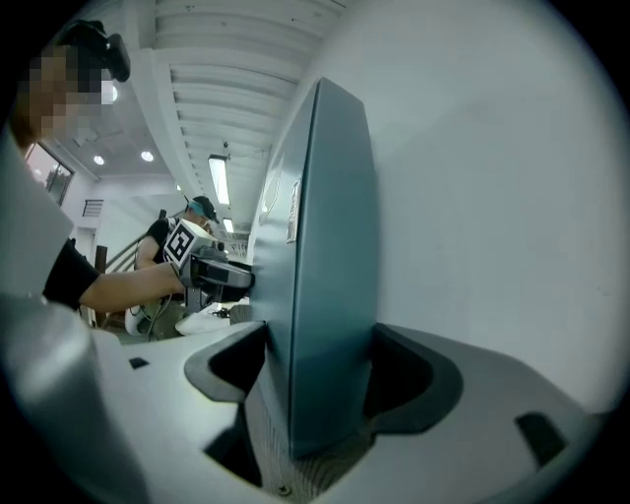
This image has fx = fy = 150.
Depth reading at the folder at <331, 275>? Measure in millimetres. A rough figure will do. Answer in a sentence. I'd say 84 millimeters.
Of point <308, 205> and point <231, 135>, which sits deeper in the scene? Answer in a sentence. Point <231, 135> is more distant.
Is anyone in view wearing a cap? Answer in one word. Yes
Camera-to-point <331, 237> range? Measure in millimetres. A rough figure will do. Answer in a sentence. That's 87 millimeters.
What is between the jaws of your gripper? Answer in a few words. A blue-grey, box-like object
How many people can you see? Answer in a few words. Two people
